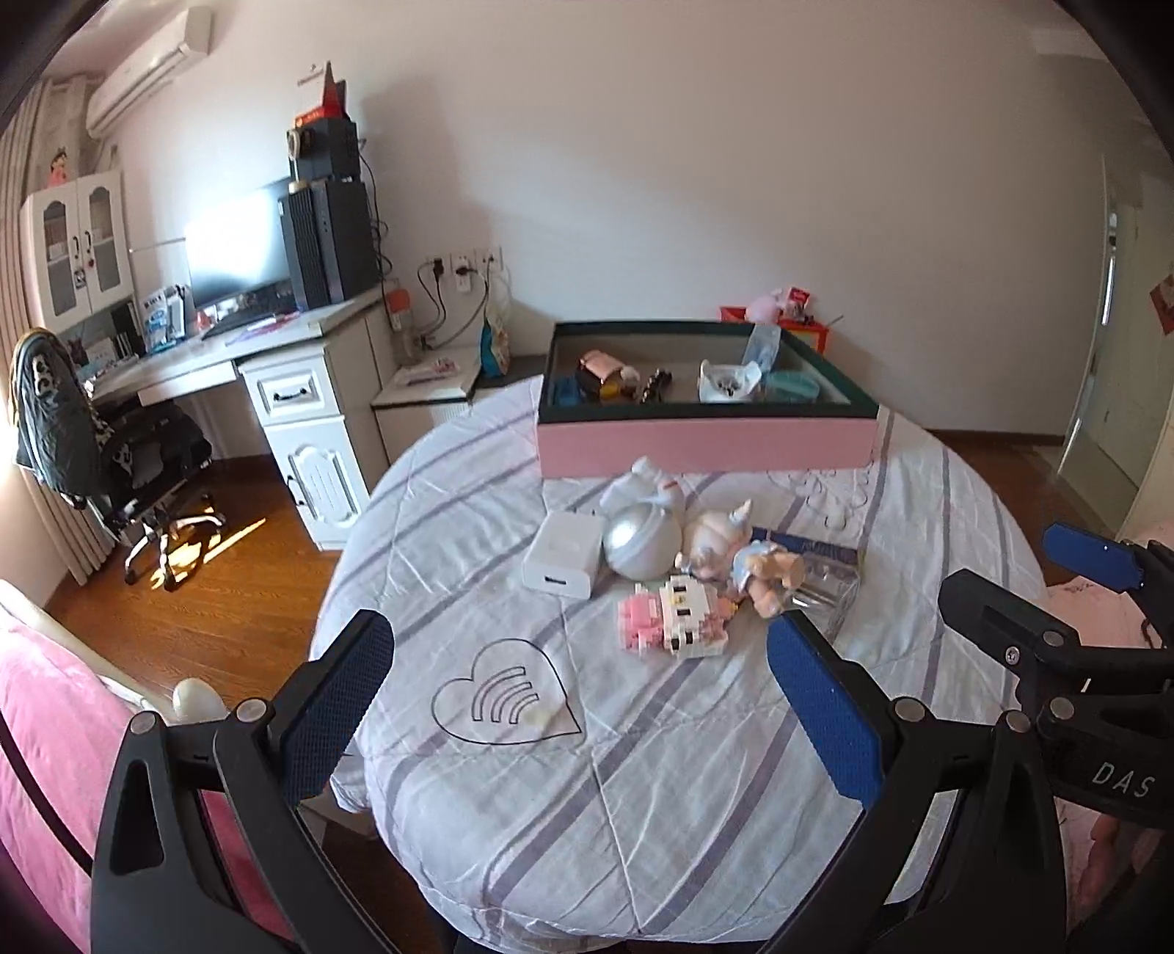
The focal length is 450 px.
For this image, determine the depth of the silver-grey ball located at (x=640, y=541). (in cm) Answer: About 23.3 centimeters.
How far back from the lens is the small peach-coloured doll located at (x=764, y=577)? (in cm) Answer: About 20.4 centimeters.
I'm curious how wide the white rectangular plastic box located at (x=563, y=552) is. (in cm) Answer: About 4.2 centimeters.
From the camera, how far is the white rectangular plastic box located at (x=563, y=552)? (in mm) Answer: About 247 millimeters.
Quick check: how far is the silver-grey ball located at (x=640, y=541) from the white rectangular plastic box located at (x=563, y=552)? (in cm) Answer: About 4.4 centimeters.
